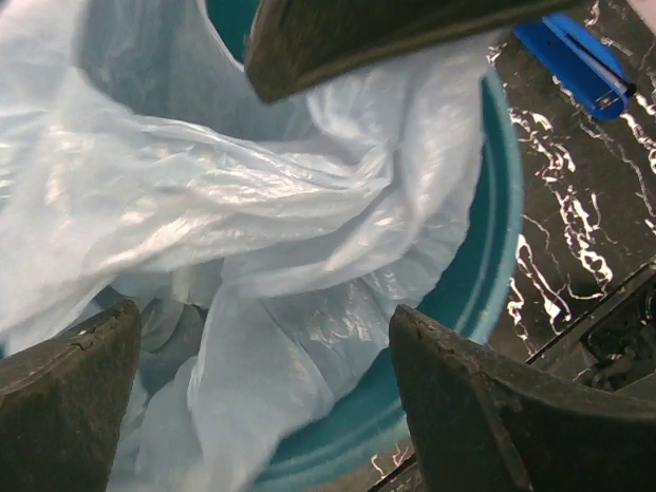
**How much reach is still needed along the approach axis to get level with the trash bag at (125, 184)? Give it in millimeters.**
14 mm

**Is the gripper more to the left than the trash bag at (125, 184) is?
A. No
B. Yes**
A. No

